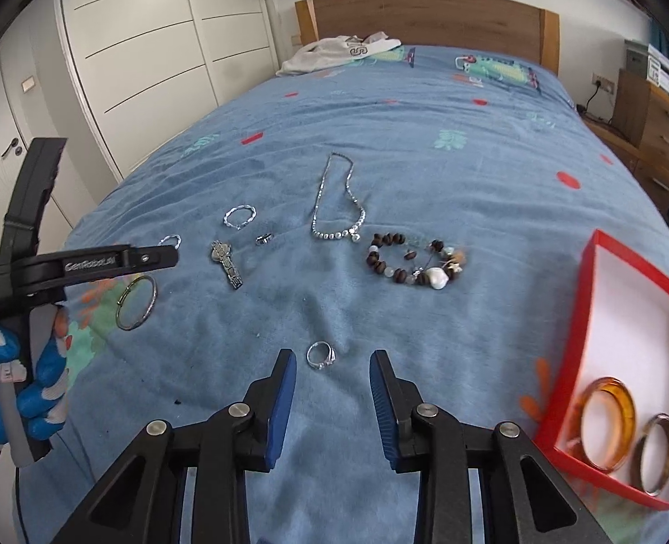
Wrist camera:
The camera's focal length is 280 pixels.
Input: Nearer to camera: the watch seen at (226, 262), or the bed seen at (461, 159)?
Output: Going with the watch.
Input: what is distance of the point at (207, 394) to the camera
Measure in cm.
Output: I'd estimate 17.7 cm.
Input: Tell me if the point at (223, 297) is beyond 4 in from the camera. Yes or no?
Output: yes
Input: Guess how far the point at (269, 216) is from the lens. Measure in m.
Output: About 0.293 m.
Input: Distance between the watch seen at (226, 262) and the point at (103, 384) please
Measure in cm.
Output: Just about 19.0 cm.
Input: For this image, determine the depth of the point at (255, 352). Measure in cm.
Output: The depth is 19.1 cm.
